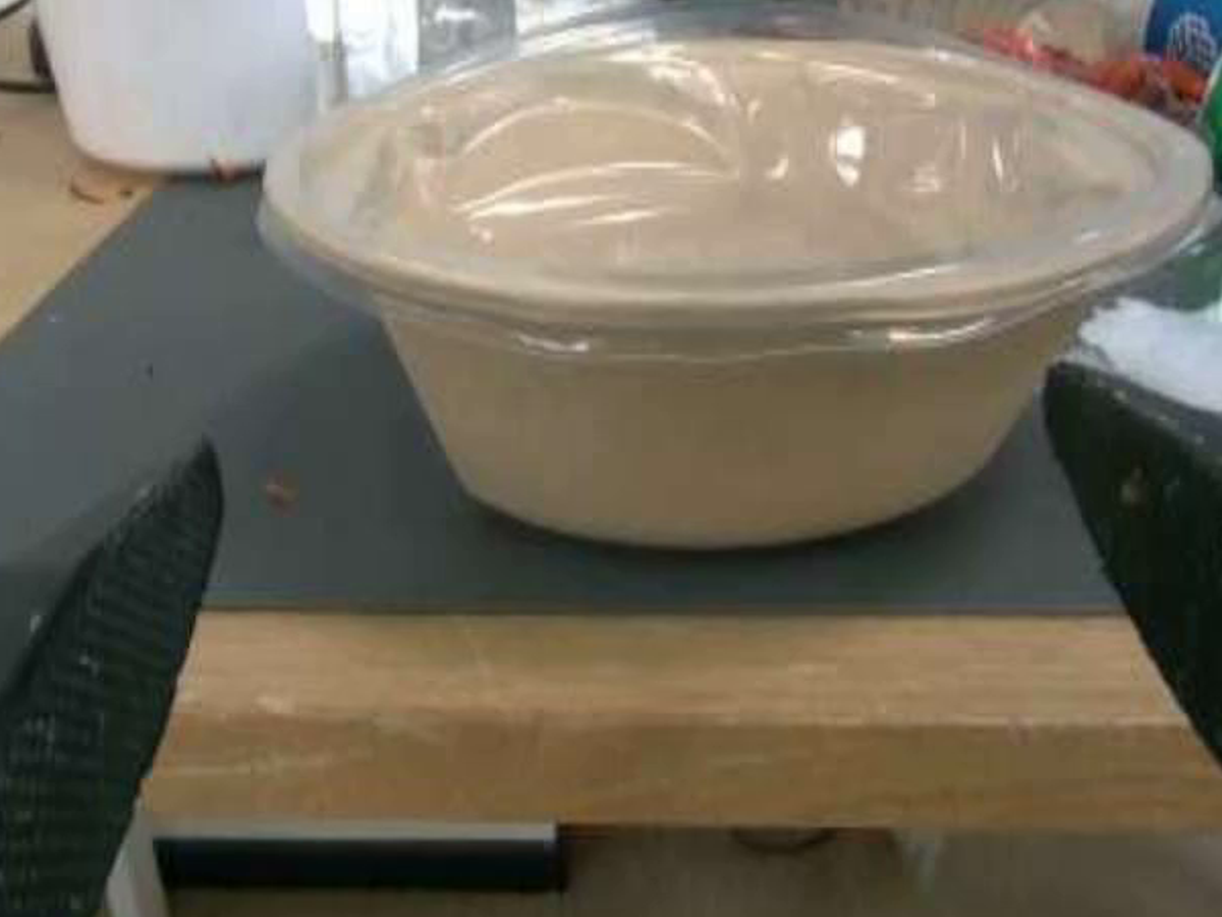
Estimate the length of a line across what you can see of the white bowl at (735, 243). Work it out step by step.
Actual span ≈ 12.4 cm
Edges: (735, 37), (735, 545)
Span in the image = 545 − 37 = 508 px
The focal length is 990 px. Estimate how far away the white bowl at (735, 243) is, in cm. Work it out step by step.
Depth = focal length × actual span ÷ span in the image = 990 × 12.4 ÷ 508 = 24.2 cm
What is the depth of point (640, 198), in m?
0.262
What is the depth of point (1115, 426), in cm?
10.4
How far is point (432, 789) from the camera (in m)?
0.200
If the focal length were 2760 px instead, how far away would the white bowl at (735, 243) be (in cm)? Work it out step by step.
Depth = focal length × actual span ÷ span in the image = 2760 × 12.4 ÷ 508 = 67.4 cm
